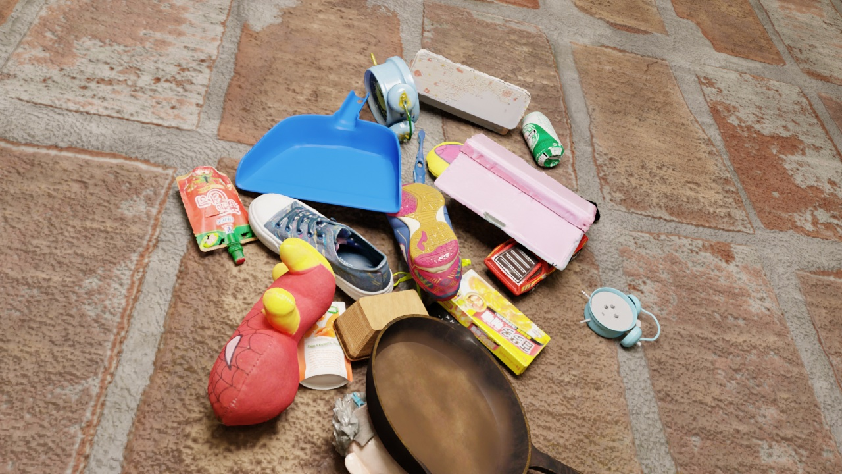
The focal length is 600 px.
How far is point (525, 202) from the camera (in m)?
0.90
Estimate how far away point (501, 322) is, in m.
0.83
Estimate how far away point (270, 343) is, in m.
0.65
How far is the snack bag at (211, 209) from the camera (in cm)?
84.2
